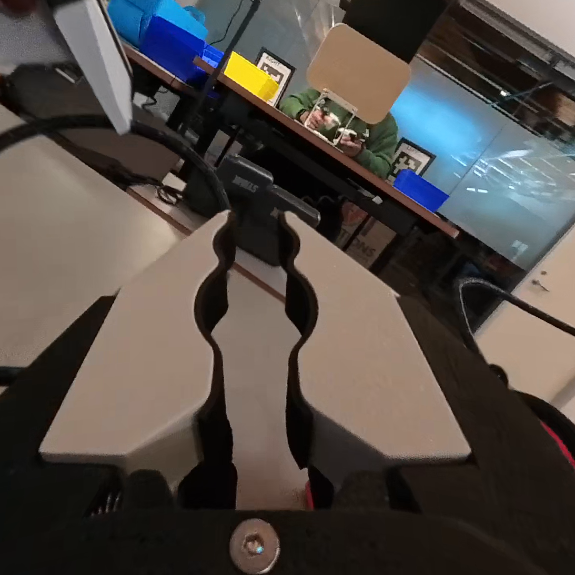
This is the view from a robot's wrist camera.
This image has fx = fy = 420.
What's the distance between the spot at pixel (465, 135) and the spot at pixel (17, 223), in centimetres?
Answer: The straight-line distance between the spot at pixel (465, 135) and the spot at pixel (17, 223) is 390.7 cm.
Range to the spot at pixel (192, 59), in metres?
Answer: Looking through the camera, the spot at pixel (192, 59) is about 1.642 m away.
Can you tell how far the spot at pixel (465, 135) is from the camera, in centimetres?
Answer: The spot at pixel (465, 135) appears at a camera distance of 358.2 cm.
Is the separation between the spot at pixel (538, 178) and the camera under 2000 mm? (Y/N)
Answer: N.
